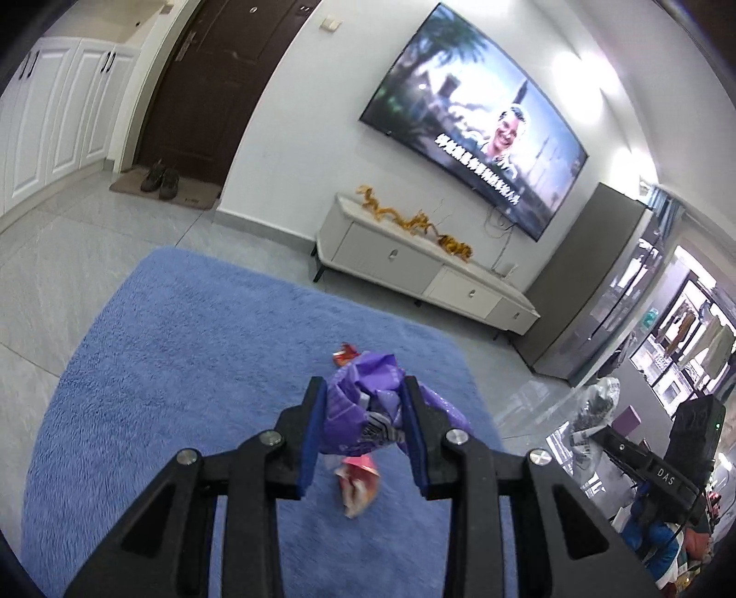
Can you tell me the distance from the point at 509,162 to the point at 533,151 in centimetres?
22.4

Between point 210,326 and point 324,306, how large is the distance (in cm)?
18.4

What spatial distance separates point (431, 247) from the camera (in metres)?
1.523

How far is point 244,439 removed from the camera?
21.7 centimetres

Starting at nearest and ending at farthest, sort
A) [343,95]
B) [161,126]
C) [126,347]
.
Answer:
[126,347], [343,95], [161,126]

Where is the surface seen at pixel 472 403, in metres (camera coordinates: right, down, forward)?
(0.179, 0.157, 0.428)

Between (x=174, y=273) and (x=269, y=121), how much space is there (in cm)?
120.2

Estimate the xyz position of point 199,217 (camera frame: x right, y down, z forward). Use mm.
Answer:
(-929, -514, 1345)

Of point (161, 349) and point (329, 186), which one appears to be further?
point (329, 186)

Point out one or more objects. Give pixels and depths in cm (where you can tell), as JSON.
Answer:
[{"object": "blue rug", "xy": [184, 368], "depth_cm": 23.6}, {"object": "red wrapper", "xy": [345, 353]}, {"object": "white TV cabinet", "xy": [413, 271], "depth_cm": 151.6}, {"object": "crumpled purple wrapper", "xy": [368, 404], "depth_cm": 11.6}]

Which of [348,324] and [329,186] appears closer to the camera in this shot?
[348,324]

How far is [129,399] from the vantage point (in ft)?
0.576

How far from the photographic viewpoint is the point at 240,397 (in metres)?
0.248

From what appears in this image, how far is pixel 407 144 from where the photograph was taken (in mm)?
1259

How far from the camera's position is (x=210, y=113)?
138.1 centimetres

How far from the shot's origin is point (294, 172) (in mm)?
1312

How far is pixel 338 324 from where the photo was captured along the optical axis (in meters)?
0.418

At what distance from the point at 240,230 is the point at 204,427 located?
1466mm
